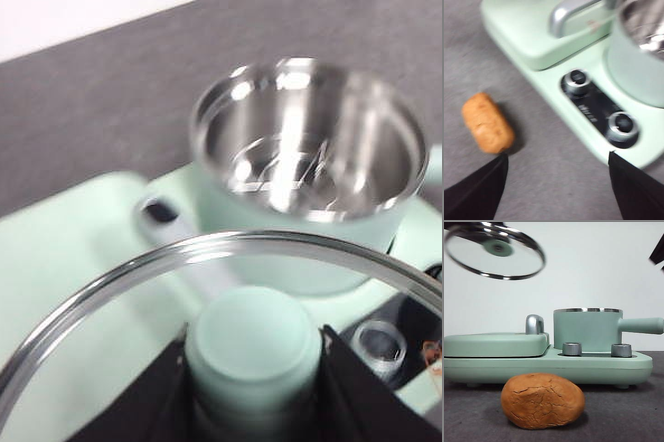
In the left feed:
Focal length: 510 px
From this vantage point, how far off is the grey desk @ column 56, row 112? Approximately 55.9 cm
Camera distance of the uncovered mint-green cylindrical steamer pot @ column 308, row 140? Approximately 40.2 cm
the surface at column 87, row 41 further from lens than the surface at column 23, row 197 Yes
